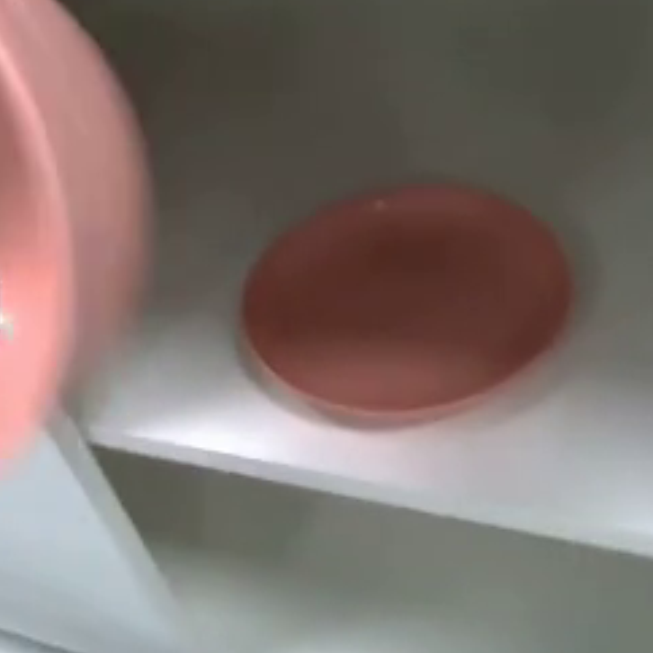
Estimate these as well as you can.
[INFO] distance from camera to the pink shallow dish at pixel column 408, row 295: 18.2in
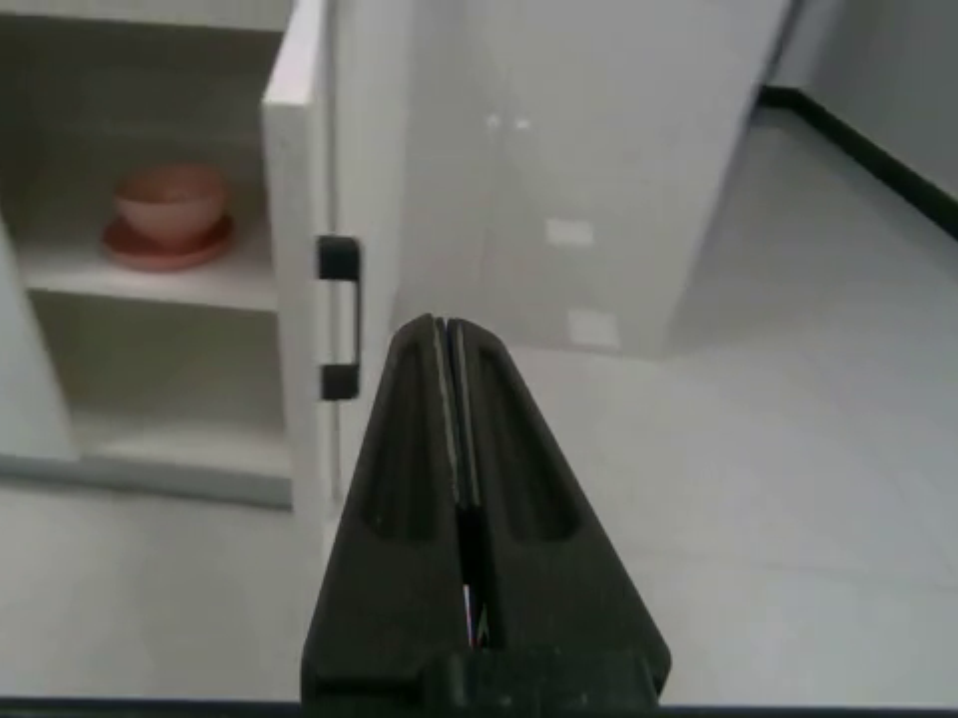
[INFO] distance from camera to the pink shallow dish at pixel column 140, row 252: 31.6in
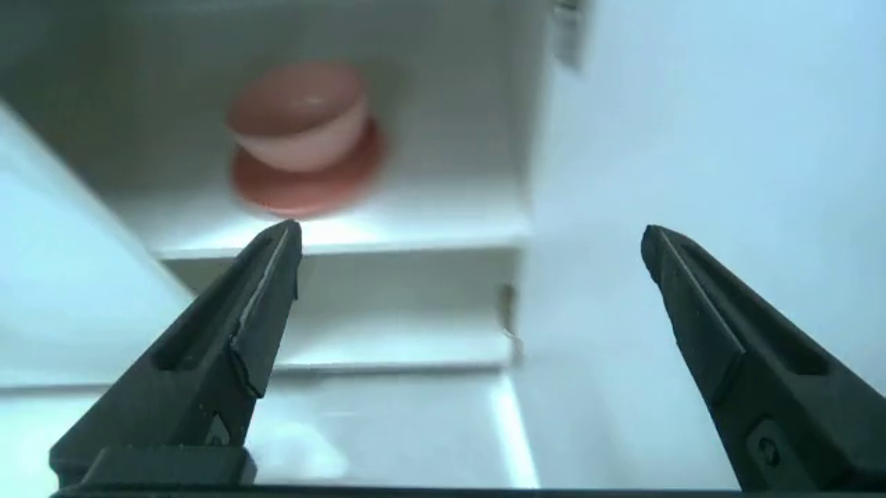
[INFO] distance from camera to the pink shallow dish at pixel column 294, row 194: 18.0in
